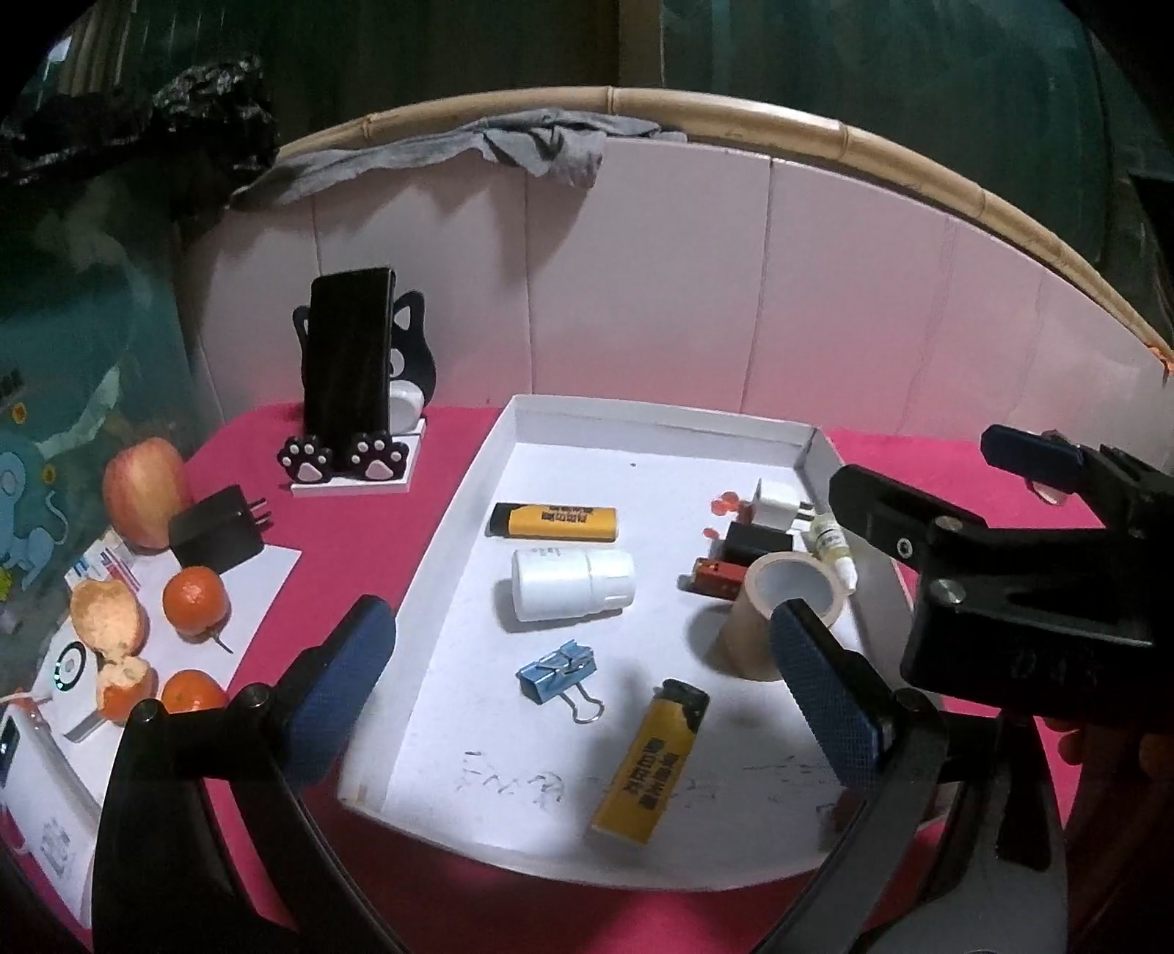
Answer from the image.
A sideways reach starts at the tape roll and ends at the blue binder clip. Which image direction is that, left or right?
left
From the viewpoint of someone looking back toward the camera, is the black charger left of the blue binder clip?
no
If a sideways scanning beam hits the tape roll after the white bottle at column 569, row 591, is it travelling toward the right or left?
right
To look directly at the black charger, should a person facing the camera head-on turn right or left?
right
